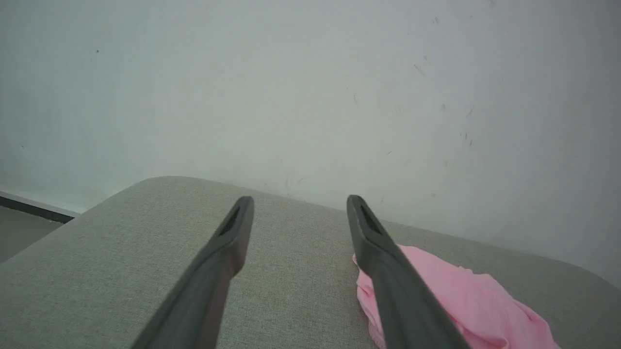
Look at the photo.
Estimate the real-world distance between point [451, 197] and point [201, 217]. 23.6 inches
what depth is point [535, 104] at 20.2 inches
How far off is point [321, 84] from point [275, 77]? 4.2 inches
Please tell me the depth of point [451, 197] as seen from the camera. 24.5 inches
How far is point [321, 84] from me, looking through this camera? 21.5 inches
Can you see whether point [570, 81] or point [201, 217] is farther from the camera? Point [570, 81]
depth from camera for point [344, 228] 17.0 inches
